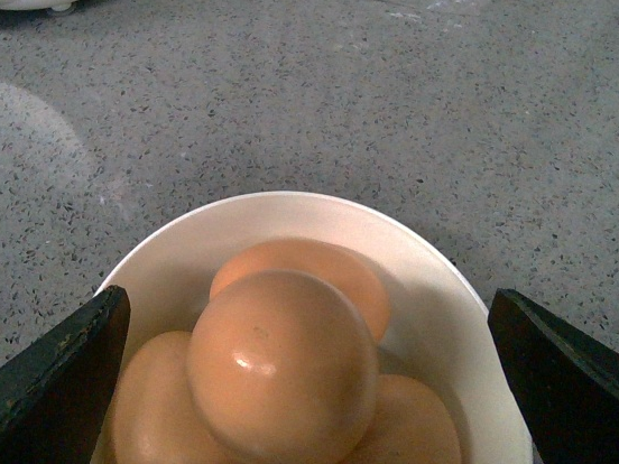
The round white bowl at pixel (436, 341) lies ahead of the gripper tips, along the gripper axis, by 0.8 inches.
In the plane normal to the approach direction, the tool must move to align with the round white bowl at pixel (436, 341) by 1.7 inches to the right and 1.4 inches down.
